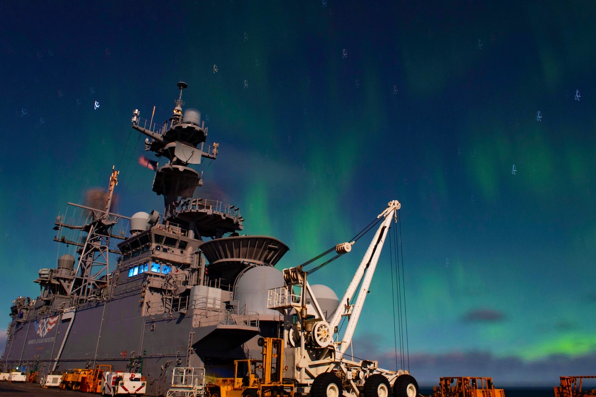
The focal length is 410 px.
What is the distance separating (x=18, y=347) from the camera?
2293 inches

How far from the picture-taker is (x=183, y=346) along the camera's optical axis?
28500 millimetres

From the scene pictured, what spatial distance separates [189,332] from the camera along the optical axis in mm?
28344

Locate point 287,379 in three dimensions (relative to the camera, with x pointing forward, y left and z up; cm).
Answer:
(2125, 56, -949)

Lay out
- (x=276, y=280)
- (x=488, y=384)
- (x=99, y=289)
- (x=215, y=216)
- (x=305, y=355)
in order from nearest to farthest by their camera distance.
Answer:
(x=305, y=355)
(x=488, y=384)
(x=276, y=280)
(x=215, y=216)
(x=99, y=289)

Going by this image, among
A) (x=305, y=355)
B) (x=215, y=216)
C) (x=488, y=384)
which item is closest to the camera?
(x=305, y=355)

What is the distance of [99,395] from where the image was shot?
1194 inches

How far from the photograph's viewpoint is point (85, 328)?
4209 cm

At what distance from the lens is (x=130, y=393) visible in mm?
27766

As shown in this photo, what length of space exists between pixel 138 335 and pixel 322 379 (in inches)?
802

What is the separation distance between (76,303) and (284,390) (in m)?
38.5

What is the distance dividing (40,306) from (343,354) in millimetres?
51972

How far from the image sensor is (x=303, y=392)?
21031 mm

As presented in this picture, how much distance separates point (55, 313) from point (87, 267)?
7935mm

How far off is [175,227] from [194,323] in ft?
45.5

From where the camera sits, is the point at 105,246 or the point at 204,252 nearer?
the point at 204,252

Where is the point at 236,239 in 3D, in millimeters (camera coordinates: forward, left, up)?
(34844, 5289, -3526)

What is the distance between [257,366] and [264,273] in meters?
10.0

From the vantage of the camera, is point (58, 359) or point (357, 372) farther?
point (58, 359)

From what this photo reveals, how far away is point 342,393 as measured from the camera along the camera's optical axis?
66.3 feet

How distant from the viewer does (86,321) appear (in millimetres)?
42406

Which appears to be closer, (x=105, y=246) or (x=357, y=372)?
(x=357, y=372)

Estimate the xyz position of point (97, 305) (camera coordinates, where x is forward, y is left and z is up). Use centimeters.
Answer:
(4134, 2039, -1088)
